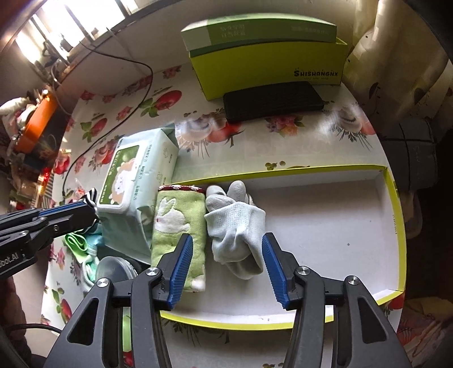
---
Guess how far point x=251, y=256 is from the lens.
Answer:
Approximately 145 mm.
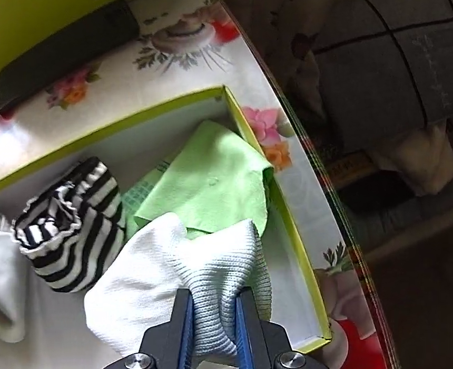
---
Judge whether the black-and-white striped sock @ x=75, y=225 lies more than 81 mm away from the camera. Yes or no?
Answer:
Yes
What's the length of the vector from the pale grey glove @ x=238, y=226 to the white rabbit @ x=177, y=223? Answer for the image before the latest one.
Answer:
My estimate is 64 mm.
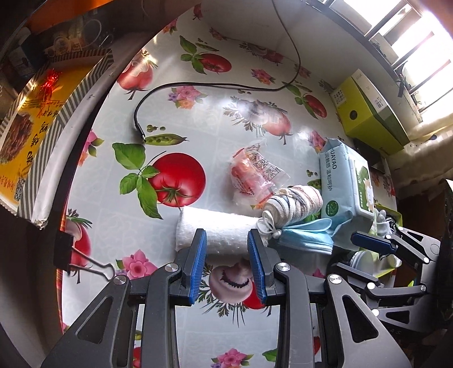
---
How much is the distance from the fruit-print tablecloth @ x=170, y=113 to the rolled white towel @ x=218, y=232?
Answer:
173 mm
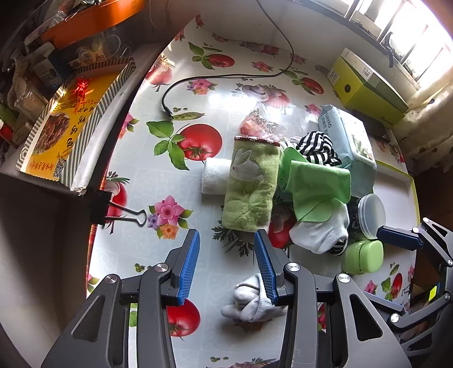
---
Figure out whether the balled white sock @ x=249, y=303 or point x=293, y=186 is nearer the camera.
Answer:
The balled white sock @ x=249, y=303 is closer to the camera.
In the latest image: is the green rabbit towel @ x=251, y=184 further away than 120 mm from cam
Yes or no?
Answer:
Yes
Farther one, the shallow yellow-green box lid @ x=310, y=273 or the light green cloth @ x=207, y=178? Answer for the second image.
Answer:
Farther: the light green cloth
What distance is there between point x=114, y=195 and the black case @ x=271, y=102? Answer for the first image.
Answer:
Straight line: 260 mm.
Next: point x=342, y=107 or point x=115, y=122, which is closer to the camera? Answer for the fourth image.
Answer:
Point x=115, y=122 is nearer the lens.
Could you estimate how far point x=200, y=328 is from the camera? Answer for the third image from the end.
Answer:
It's about 107 mm away.
